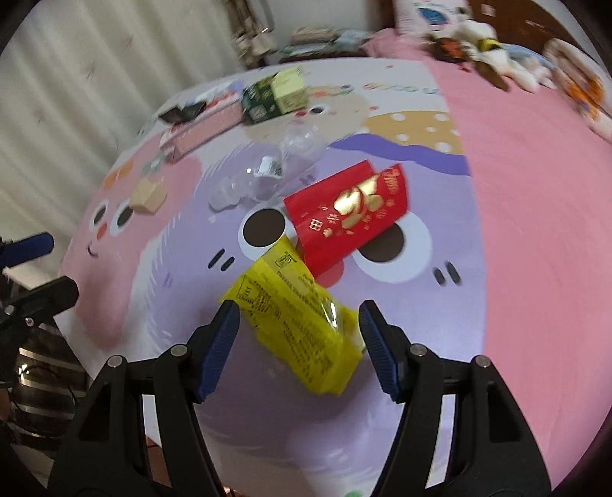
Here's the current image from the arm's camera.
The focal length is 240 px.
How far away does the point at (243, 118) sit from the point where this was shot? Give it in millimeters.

about 302 mm

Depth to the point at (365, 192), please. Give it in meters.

about 0.146 m

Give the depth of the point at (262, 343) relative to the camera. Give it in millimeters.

about 156 mm

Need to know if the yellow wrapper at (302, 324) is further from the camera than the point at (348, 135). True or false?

false

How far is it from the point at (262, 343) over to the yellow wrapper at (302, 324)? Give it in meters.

about 0.046 m

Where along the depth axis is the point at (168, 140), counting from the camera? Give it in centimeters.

about 27.2 cm

